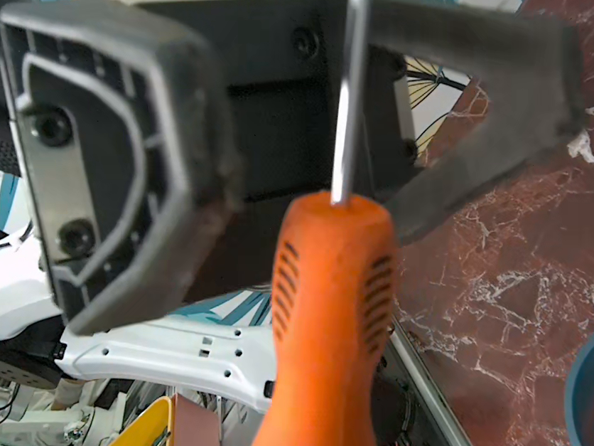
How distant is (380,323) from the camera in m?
0.070

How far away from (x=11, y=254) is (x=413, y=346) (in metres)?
0.387

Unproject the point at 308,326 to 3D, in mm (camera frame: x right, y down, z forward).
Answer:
(2, 13, 66)

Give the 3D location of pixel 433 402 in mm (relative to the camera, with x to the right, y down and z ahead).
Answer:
(132, 161, 460)

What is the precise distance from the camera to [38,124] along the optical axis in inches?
3.94

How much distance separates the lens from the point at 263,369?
41.4 centimetres

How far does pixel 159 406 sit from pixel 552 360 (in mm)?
658

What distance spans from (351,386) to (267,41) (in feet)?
0.288

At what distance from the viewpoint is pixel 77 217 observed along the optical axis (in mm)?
103

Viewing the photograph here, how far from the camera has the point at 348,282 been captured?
0.064 meters

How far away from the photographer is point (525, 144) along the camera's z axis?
72 millimetres

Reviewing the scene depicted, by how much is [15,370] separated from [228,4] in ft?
1.309

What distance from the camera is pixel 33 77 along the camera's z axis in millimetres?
96

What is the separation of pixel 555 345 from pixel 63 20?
404mm

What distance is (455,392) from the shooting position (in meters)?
0.444

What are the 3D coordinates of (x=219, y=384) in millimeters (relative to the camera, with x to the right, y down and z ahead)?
(-65, 128, 414)

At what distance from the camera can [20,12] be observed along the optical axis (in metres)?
0.094
